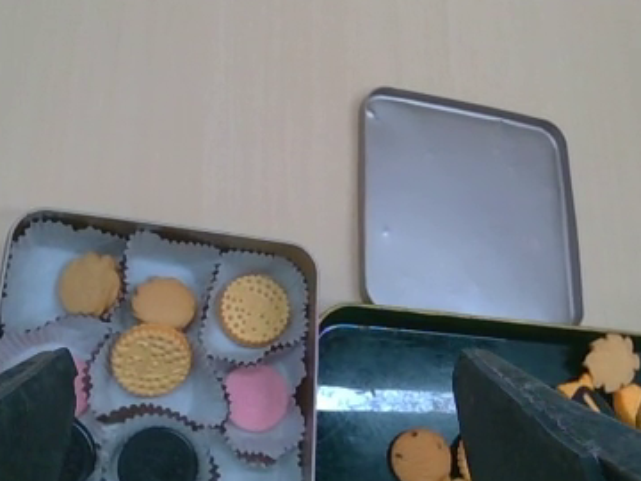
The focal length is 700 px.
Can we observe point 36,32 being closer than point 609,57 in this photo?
Yes

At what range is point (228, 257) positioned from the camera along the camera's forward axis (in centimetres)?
44.5

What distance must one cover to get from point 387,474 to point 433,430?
46mm

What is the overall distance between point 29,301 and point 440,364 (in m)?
0.276

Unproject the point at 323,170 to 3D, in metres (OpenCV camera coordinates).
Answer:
(0.001, -0.051, 0.515)

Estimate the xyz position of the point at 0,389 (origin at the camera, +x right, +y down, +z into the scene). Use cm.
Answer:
(-5.4, 2.5, 11.4)

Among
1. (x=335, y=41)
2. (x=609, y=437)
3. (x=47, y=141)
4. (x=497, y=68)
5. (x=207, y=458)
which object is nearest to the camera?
(x=609, y=437)

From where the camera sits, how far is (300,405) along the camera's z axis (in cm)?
42.9

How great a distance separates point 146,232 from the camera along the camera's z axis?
1.378ft

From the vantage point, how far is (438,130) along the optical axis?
0.559m

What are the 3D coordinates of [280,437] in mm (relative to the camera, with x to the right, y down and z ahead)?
(-25, 120, 417)

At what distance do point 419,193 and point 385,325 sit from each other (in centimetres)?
11.0

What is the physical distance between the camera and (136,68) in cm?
49.1

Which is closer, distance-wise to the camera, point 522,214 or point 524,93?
point 522,214

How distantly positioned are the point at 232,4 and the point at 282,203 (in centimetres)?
16.3

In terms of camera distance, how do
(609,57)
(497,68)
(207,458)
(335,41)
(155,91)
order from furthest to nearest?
1. (609,57)
2. (497,68)
3. (335,41)
4. (155,91)
5. (207,458)

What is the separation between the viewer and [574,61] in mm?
637

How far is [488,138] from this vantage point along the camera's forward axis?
1.883 feet

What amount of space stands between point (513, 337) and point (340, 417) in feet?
0.488

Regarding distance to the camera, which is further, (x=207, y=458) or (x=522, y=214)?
(x=522, y=214)

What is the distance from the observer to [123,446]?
39.1 cm

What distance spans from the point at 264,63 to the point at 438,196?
0.543 feet

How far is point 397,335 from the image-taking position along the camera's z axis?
48.8cm
